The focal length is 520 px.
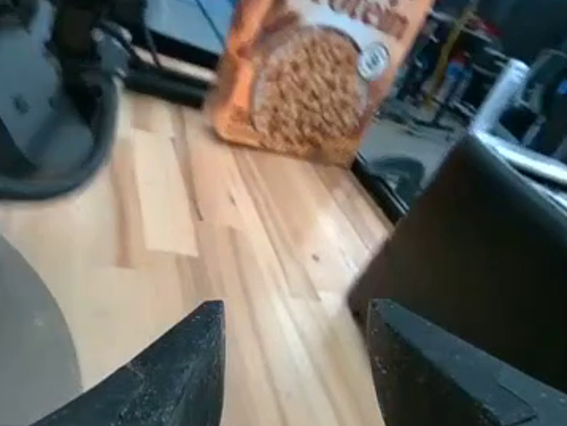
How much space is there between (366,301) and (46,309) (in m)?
0.229

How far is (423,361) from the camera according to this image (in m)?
0.084

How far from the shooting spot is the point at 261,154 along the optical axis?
0.608m

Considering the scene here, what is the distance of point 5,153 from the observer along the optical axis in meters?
0.165

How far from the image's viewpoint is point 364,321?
0.394 meters

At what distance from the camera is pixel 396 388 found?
9.5cm

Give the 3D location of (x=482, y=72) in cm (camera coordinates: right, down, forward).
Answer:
(163.0, -115.8, 439.6)

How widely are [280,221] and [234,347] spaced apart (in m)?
0.186

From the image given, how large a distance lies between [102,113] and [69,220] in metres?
0.168

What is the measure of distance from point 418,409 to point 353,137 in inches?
23.34

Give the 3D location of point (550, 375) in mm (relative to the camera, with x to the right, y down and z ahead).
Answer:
(126, 77, 249)

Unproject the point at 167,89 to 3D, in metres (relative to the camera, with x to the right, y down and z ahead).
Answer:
(-0.142, -0.149, 0.625)

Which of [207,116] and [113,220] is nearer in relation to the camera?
[113,220]

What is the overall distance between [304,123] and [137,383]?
1.856ft

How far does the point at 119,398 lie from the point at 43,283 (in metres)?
0.266

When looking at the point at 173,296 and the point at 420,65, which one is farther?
the point at 420,65

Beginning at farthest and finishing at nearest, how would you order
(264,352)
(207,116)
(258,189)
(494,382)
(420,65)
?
(420,65) → (207,116) → (258,189) → (264,352) → (494,382)

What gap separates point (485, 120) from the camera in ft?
14.400

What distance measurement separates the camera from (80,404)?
62mm

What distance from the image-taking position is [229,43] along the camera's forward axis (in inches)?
21.63

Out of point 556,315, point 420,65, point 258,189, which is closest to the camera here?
point 556,315

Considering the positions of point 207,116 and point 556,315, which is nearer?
point 556,315

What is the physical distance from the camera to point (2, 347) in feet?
0.819
